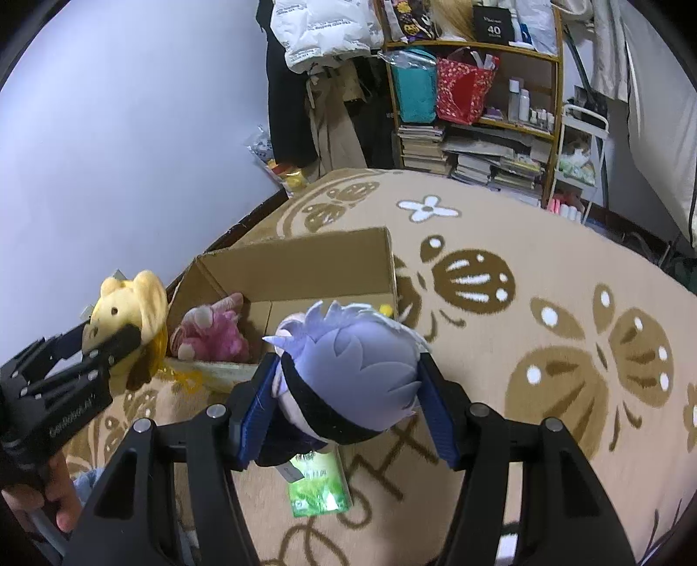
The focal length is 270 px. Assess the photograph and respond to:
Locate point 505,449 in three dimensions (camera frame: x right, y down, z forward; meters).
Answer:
(0.043, 0.044, 0.054)

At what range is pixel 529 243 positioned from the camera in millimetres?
352

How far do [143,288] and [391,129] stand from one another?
1.20 metres

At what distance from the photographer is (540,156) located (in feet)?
2.54

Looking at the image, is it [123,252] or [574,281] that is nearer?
[574,281]

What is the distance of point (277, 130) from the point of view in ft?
3.13

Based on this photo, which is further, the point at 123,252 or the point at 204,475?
the point at 123,252

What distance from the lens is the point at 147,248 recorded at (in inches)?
35.35

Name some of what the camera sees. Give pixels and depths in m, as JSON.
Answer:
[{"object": "purple-haired doll", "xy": [348, 370], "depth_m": 0.098}]

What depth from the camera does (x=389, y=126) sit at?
3.424 feet

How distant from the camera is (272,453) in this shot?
0.336ft

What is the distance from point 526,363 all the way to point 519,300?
0.09m

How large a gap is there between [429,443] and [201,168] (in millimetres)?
1225

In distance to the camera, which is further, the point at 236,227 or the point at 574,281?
the point at 236,227

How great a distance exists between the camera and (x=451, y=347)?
0.920 feet

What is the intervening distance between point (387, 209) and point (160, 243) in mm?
1001

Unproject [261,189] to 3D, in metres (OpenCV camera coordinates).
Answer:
(-0.442, -0.509, 1.254)

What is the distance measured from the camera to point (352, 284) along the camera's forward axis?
1.074 ft
